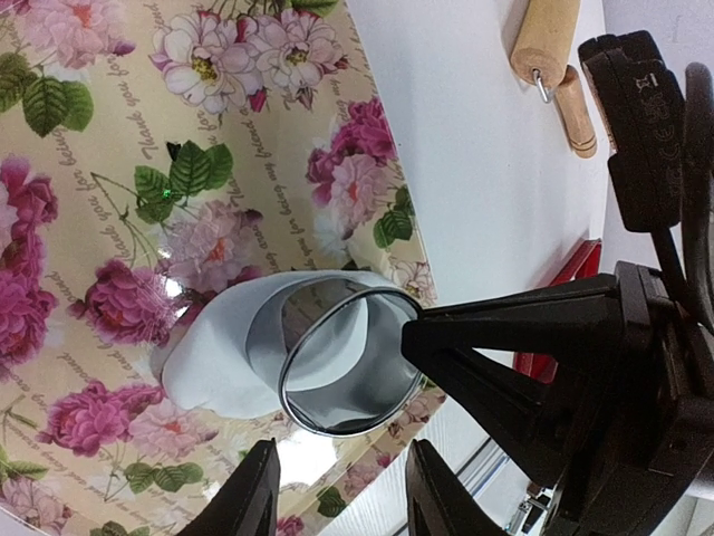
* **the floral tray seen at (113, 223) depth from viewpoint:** 0.10 m
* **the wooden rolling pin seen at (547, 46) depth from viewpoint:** 0.20 m
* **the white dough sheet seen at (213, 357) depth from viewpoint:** 0.13 m
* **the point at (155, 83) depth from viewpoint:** 0.10 m
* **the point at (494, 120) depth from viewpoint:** 0.23 m
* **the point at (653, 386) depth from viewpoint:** 0.07 m
